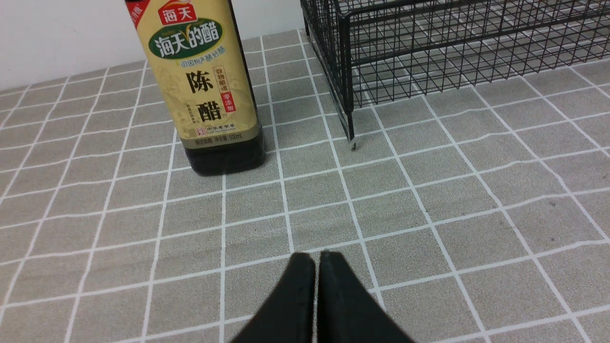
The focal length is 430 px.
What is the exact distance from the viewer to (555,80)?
16.80 inches

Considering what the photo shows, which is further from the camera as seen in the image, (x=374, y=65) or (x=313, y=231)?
(x=374, y=65)

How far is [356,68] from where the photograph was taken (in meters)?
0.487

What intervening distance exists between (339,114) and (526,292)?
0.760ft

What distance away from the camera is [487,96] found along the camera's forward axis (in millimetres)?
417

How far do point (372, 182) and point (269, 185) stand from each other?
8.6 cm

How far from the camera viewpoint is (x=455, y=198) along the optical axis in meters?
0.327

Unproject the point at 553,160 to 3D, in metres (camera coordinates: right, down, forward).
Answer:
(0.196, -0.013, 0.343)

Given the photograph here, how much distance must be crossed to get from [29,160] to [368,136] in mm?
339

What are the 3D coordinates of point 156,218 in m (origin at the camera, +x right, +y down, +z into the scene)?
(-0.123, 0.034, 0.353)

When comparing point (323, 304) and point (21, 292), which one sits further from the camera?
point (21, 292)

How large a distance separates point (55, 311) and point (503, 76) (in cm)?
44.2

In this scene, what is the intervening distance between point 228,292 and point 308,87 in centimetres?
26.2

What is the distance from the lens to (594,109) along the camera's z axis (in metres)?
0.385

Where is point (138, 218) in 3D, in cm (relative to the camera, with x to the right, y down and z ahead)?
(-13.8, 3.5, 35.5)

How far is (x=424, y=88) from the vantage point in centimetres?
43.8

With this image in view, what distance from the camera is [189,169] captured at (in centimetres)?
39.5

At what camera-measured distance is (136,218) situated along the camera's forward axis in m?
0.357

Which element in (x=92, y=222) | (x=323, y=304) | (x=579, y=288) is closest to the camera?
(x=323, y=304)

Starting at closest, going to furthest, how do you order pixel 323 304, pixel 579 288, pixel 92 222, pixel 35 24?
pixel 323 304 < pixel 579 288 < pixel 92 222 < pixel 35 24

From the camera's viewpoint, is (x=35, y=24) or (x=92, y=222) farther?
(x=35, y=24)

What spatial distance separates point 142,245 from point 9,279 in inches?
3.96

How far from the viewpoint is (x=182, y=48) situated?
0.978ft
